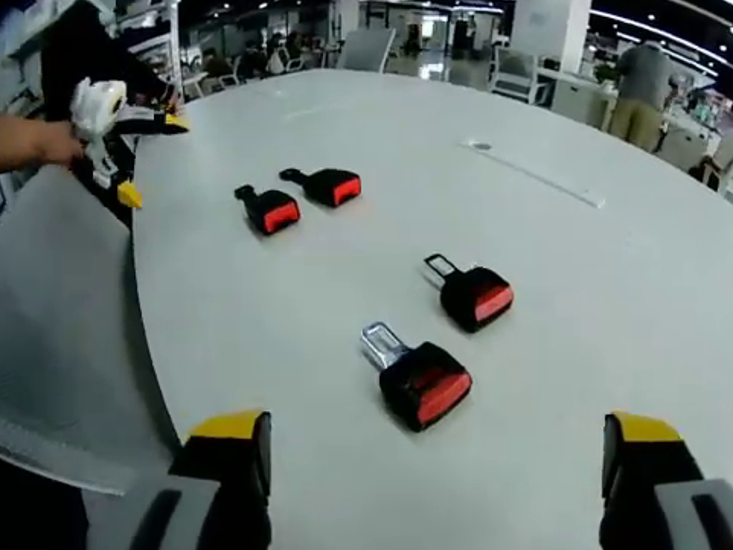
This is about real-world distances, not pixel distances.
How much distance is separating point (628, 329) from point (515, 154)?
16.24 inches

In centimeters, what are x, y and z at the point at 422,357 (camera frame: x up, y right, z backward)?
(-5.3, 3.6, -20.2)

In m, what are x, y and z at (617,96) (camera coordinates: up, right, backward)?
(1.509, 1.982, -1.738)

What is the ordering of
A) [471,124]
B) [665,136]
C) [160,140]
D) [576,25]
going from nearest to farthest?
[471,124] < [160,140] < [665,136] < [576,25]

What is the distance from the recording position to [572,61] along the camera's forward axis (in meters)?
3.452

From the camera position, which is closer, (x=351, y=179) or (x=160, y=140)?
(x=351, y=179)

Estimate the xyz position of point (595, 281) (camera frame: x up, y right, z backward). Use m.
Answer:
(-0.006, 0.237, -0.276)

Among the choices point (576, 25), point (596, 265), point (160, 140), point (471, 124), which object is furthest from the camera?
point (576, 25)

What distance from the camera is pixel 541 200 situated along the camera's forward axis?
1.307 ft

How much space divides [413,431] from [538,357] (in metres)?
0.116

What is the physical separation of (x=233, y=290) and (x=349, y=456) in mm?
194

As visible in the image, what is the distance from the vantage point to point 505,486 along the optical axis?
154mm

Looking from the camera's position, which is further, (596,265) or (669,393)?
(596,265)

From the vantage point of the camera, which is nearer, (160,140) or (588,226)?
(588,226)

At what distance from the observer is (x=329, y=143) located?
57.7 cm

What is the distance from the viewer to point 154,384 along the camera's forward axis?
223mm

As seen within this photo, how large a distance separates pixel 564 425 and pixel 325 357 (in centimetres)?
18.4

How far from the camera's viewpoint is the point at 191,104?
1.300 m

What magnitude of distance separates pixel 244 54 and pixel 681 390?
6357 millimetres

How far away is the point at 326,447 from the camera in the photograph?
0.616ft

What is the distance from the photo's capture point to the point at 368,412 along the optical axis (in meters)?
0.204

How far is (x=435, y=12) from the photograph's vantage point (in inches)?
192.11

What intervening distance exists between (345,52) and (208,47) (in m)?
4.617
